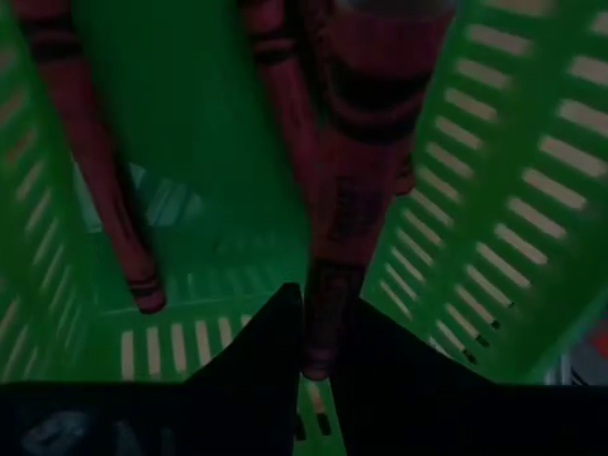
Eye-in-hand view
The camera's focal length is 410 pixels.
1. Tell me the distance between the spot at pixel 223,93 and the dark red crayon at pixel 356,141. Measure in meters. Number only.
0.052
2. what is distance between the spot at pixel 452,229 and the spot at pixel 531,38
Measure in meters. Number only.
0.045
3. Say the depth of the dark red crayon at pixel 356,141. Measure in meters. Number only.
0.047
4. From the spot at pixel 592,208, how far is the spot at pixel 95,411? Measure in meters. Number only.
0.084
5. Give the depth of the spot at pixel 223,93 relative to the camera. Measure in meters. Number only.
0.089
